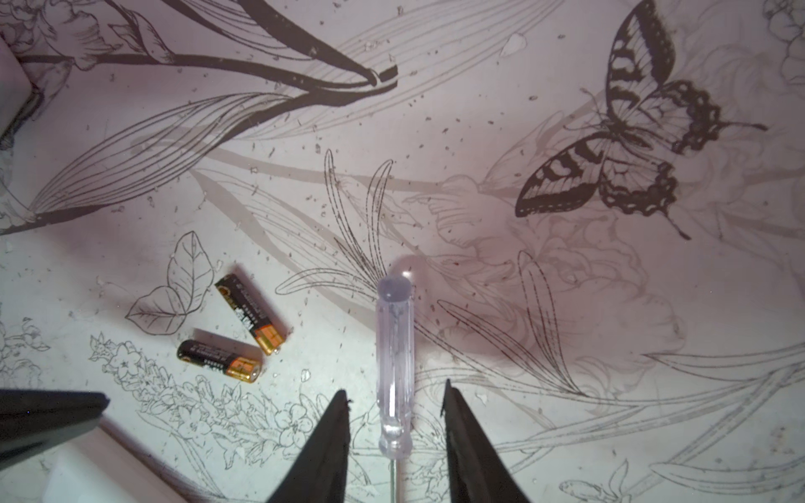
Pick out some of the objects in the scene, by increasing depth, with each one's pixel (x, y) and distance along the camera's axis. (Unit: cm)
1. clear screwdriver: [395, 343]; 13.6 cm
2. black orange battery: [254, 318]; 13.9 cm
3. black orange battery: [197, 353]; 14.5 cm
4. white plastic object: [92, 467]; 17.0 cm

